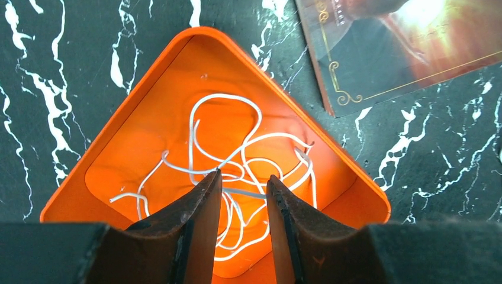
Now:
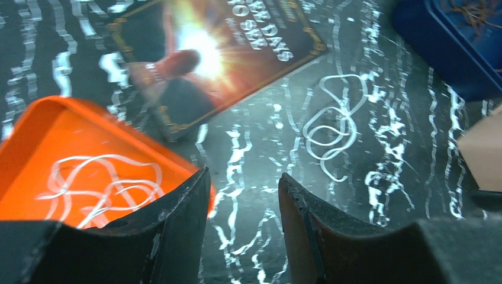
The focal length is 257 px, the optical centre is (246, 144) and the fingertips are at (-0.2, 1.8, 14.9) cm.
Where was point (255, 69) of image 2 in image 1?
[497, 22]
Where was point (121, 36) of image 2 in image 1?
out of view
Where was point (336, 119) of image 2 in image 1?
out of view
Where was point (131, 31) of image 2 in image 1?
out of view
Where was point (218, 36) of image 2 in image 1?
out of view
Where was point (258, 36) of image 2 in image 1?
out of view
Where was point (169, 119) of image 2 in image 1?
[337, 84]
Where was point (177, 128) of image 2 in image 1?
[347, 98]
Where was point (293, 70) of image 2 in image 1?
out of view
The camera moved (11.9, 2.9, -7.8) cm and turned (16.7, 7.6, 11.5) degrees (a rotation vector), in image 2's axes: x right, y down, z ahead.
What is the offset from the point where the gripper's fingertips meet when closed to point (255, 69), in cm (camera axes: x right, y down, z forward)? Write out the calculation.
Same point in image 1: (497, 22)
Lens distortion: small
Corrected for the turn = (497, 22) rotated by (-16.7, -7.6, -11.5) degrees = (402, 77)
Shift in x = 402 - 255 = 147 px
Pixels from centre = 402 - 246 = 156 px
Depth = (focal length · move right - pixels from centre · move ahead) / shift = (257 · 11.9 - 156 · (-7.8)) / 147 = (3058.3 - (-1216.8)) / 147 = 4275.1 / 147 = 29.1 cm
Right of the camera = (x - centre x) · depth / focal length = (255 - 246) · 29.1 / 257 = 1.0 cm
Down from the camera = (y - centre y) · depth / focal length = (69 - 144) · 29.1 / 257 = -8.5 cm
Offset = (right, down, depth) - fingertips = (1.0, -8.5, 29.1) - (-0.2, 1.8, 14.9) = (1.2, -10.3, 14.2) cm
Between the fingers? no
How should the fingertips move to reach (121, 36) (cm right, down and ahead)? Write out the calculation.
Same point in image 1: out of view, so can't triangulate
Depth ≈ 26.6 cm
Right of the camera ≈ -13.1 cm
Down from the camera ≈ -11.3 cm
Offset = (right, down, depth) - fingertips = (-13.1, -11.3, 26.6) - (-0.2, 1.8, 14.9) = (-12.9, -13.1, 11.7) cm
Between the fingers? no
